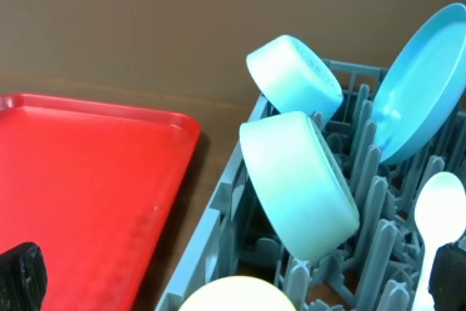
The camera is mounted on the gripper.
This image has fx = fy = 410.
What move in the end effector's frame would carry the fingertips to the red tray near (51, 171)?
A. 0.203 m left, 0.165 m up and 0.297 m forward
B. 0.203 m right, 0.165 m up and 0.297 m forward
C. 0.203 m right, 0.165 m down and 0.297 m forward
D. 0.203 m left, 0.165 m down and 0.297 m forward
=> D.
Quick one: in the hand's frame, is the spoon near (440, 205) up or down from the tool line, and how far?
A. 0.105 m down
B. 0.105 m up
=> A.
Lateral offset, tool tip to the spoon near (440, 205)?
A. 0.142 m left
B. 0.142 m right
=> B.
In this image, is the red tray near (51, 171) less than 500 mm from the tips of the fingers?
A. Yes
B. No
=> A.
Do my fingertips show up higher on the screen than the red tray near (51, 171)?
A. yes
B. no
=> B.
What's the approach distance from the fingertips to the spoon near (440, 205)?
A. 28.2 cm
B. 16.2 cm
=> B.
